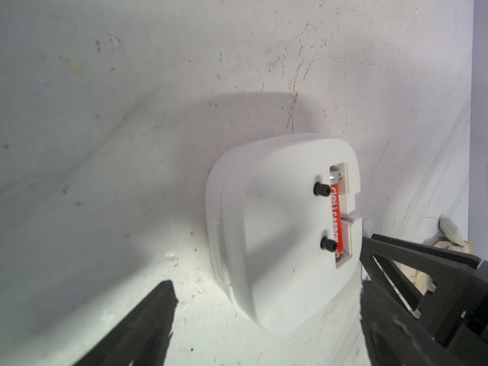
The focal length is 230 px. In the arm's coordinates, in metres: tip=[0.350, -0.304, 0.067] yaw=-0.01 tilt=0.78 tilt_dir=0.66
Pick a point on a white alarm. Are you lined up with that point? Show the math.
White alarm: pixel (267, 246)
Spot straight below the gripper: (260, 286)
Gap right in the image: about 0.003 m
Gap up in the image: about 0.017 m
Image right, in the arm's axes = (cos(yaw), sin(yaw)) = (cos(-0.01), sin(-0.01)) = (1.000, -0.010)
Image up, in the arm's axes = (-sin(yaw), cos(yaw)) = (0.010, 1.000)
Move = gap right * image right + gap up * image up = 0.003 * (1.000, -0.010) + 0.017 * (0.010, 1.000) = (0.003, 0.017) m
Goal = tip + move = (0.350, -0.304) + (0.003, 0.017) = (0.353, -0.287) m
Length of the move = sqrt(0.003^2 + 0.017^2) = 0.017 m
Lined up (within 0.02 m)? 0.017 < 0.02, so yes
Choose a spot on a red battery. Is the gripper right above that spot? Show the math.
Red battery: pixel (335, 218)
Spot straight below the gripper: (260, 286)
Gap right in the image: about 0.056 m
Gap up in the image: about 0.021 m
Image right, in the arm's axes = (cos(yaw), sin(yaw)) = (cos(-0.01), sin(-0.01)) = (1.000, -0.010)
Image up, in the arm's axes = (-sin(yaw), cos(yaw)) = (0.010, 1.000)
Move = gap right * image right + gap up * image up = 0.056 * (1.000, -0.010) + 0.021 * (0.010, 1.000) = (0.056, 0.020) m
Goal = tip + move = (0.350, -0.304) + (0.056, 0.020) = (0.406, -0.284) m
Length of the move = sqrt(0.056^2 + 0.020^2) = 0.059 m
Lined up (within 0.02 m)? 0.059 >= 0.02, so no
